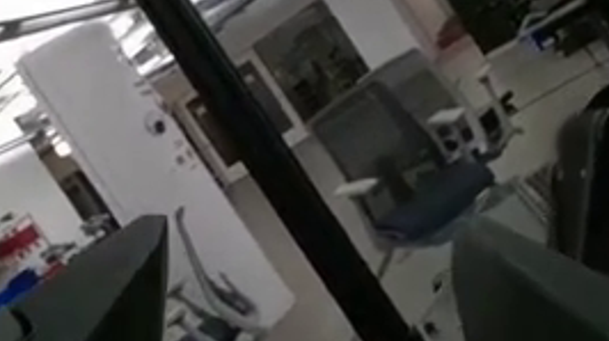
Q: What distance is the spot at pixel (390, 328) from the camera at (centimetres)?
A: It's about 69.9 cm away.
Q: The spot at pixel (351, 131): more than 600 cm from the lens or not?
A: No
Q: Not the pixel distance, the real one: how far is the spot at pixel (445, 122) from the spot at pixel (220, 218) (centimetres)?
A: They're about 121.2 cm apart.
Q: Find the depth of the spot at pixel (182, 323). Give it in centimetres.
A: 358.1 cm from the camera.
